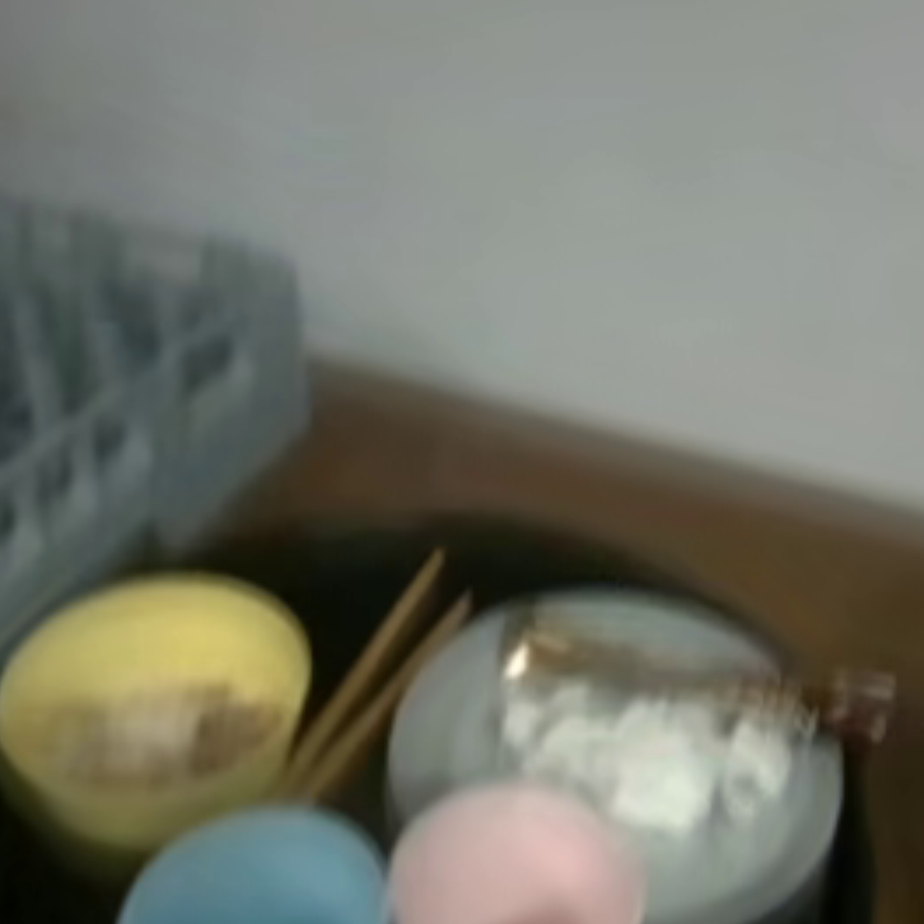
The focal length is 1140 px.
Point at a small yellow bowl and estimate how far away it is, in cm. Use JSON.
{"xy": [180, 628], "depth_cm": 50.0}
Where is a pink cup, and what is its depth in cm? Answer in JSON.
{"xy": [516, 883], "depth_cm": 37.3}
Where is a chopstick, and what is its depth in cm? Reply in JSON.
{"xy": [313, 785], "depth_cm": 47.1}
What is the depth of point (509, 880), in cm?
37.2
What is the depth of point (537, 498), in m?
0.664
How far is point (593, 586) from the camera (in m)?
0.588
